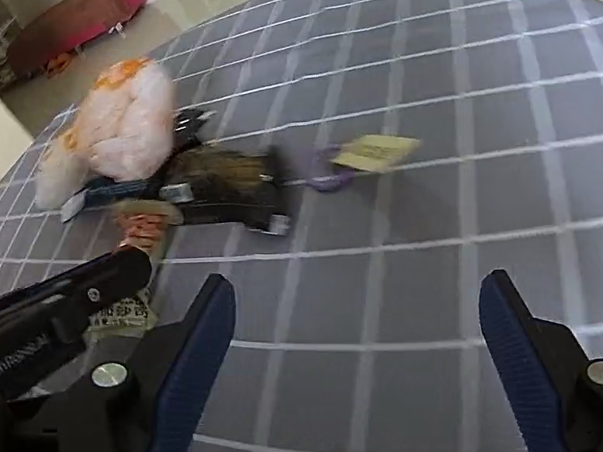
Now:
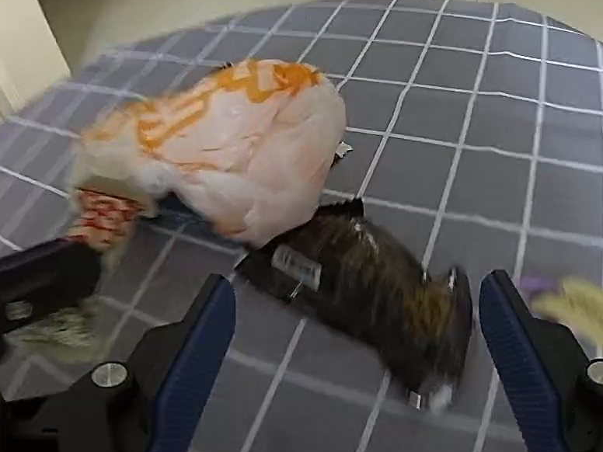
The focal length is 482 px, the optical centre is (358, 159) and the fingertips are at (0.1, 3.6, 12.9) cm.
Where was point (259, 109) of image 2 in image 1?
[117, 93]
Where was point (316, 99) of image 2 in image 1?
[144, 75]
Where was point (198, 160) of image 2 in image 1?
[93, 139]
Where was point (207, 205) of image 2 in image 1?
[98, 166]
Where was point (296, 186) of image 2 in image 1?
[144, 136]
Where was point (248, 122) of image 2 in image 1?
[112, 104]
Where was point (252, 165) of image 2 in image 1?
[122, 129]
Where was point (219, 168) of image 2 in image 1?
[105, 138]
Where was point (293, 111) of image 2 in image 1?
[135, 87]
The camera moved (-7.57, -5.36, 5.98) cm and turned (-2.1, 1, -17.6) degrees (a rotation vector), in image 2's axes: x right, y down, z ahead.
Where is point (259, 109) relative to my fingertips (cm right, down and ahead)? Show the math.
Match in image 1: (117, 93)
Lens distortion: too large to triangulate
Depth ~ 14.1 cm
Right of the camera = (x - centre x) * depth / focal length = (259 - 358) * 14.1 / 482 = -2.9 cm
Down from the camera = (y - centre y) * depth / focal length = (109 - 159) * 14.1 / 482 = -1.5 cm
Offset = (right, down, depth) - fingertips = (-2.9, -1.5, 14.1) - (0.1, 3.6, 12.9) = (-3.0, -5.1, 1.2) cm
Between the fingers? no
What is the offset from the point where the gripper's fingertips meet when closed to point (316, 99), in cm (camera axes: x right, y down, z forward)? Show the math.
Match in image 1: (144, 75)
Lens distortion: too large to triangulate
Depth ~ 14.5 cm
Right of the camera = (x - centre x) * depth / focal length = (316 - 358) * 14.5 / 482 = -1.3 cm
Down from the camera = (y - centre y) * depth / focal length = (99 - 159) * 14.5 / 482 = -1.8 cm
Offset = (right, down, depth) - fingertips = (-1.3, -1.8, 14.5) - (0.1, 3.6, 12.9) = (-1.4, -5.4, 1.6) cm
Between the fingers? no
